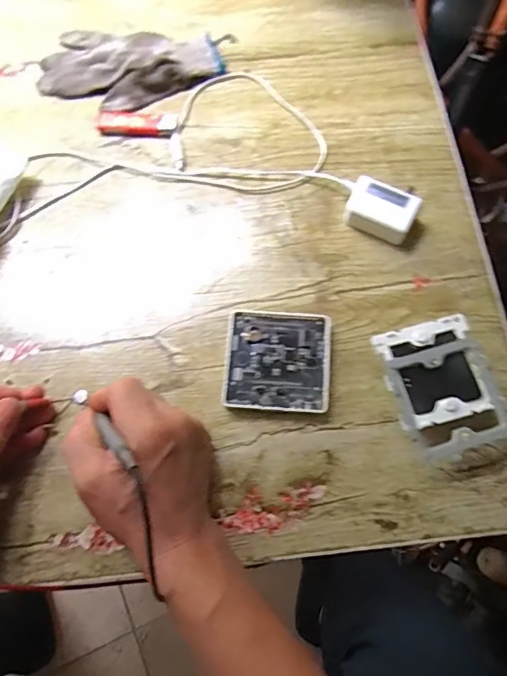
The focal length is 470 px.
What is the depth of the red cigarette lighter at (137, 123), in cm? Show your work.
Endpoints: (96, 124), (176, 126)
True size ≈ 8.5 cm
Size in the image = √((176 − 96)² + (126 − 124)²) = 80 px
Depth = focal length × true size ÷ size in the image = 470 × 8.5 ÷ 80 = 49.9 cm
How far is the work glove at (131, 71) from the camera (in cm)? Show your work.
Endpoints: (40, 66), (226, 70)
True size ≈ 20.5 cm
Size in the image = √((226 − 40)² + (70 − 66)²) = 186 px
Depth = focal length × true size ÷ size in the image = 470 × 20.5 ÷ 186 = 51.8 cm
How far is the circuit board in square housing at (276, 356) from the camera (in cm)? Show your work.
Endpoints: (225, 362), (331, 362)
True size ≈ 9.1 cm
Size in the image = 331 − 225 = 106 px
Depth = focal length × true size ÷ size in the image = 470 × 9.1 ÷ 106 = 40.3 cm
